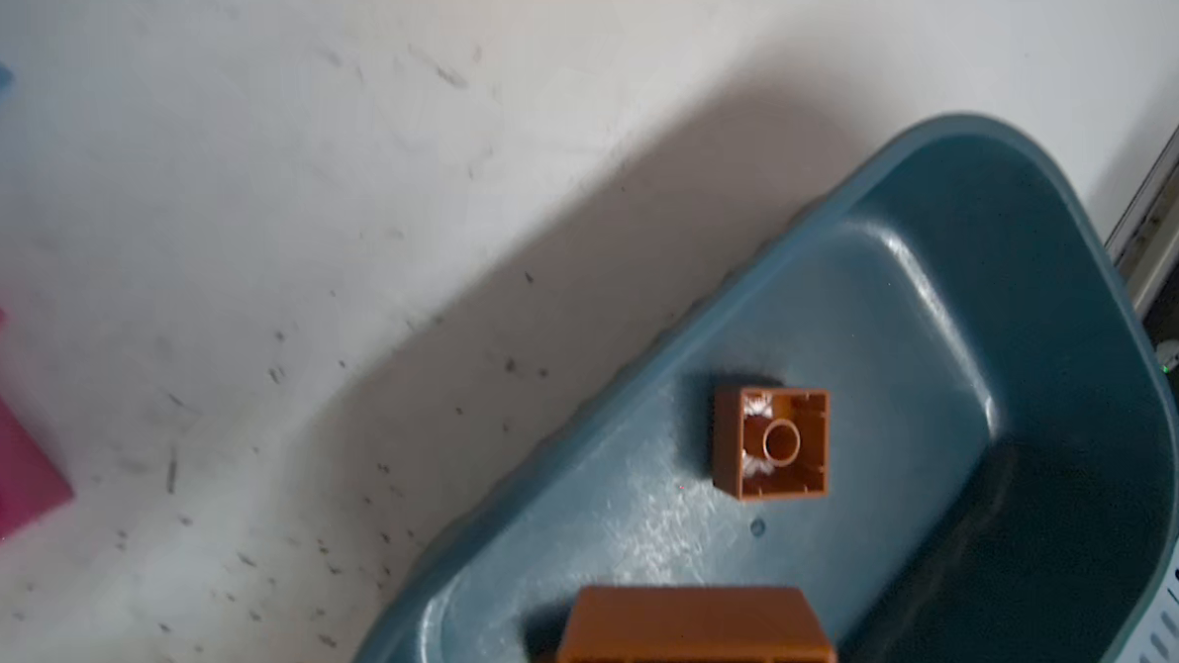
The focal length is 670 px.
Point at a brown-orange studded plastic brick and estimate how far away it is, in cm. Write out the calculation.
Pixel: (767, 425)
Endpoints: (713, 443), (828, 445)
Size in pixels = sqrt((828 - 713)^2 + (445 - 443)^2) = 115 px
Real size: about 3.6 cm
Distance = focal length * real size / size in pixels = 670 * 3.6 / 115 = 21.0 cm
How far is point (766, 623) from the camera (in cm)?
8.9
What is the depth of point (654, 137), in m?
0.22
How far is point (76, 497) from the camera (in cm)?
16.1
